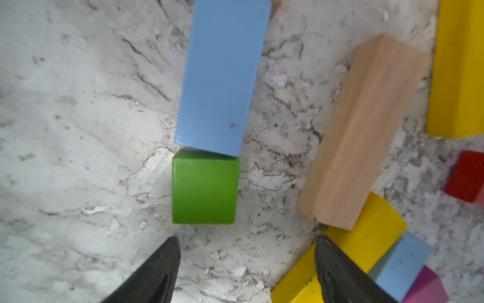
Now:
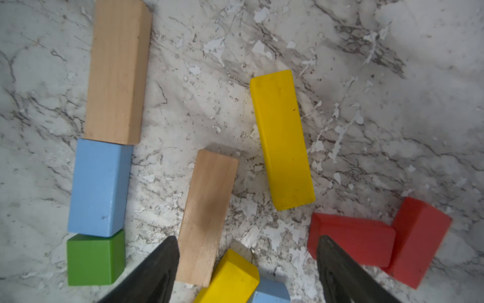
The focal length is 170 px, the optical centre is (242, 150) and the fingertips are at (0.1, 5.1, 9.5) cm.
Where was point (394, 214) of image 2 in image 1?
out of view
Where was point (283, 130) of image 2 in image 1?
out of view
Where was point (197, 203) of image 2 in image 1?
[364, 116]
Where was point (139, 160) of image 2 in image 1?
[269, 49]
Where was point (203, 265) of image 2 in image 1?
[353, 203]
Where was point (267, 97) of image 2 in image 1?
out of view
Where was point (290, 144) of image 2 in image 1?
out of view
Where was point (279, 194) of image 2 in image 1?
[465, 115]
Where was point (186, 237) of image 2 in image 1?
[340, 165]
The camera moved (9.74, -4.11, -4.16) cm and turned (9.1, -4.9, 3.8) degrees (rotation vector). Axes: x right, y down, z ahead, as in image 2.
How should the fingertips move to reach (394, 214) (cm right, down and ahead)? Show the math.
Match in image 1: out of view, so can't triangulate
Depth ≈ 14.6 cm
Right of the camera ≈ 13.1 cm
Down from the camera ≈ 5.2 cm
From the fingertips = (right, down, depth) - fingertips = (13.1, 5.2, 14.6) - (0.1, 5.1, 9.5) = (13.0, 0.1, 5.1) cm
Is that point where the fingertips would close? no
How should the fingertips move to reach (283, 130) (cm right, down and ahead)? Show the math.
Match in image 1: out of view, so can't triangulate
Depth ≈ 12.1 cm
Right of the camera = (x - centre x) · depth / focal length = (283 - 242) · 12.1 / 170 = 2.9 cm
Down from the camera = (y - centre y) · depth / focal length = (130 - 150) · 12.1 / 170 = -1.4 cm
From the fingertips = (right, down, depth) - fingertips = (2.9, -1.4, 12.1) - (0.1, 5.1, 9.5) = (2.8, -6.5, 2.6) cm
Is that point where the fingertips would close? no
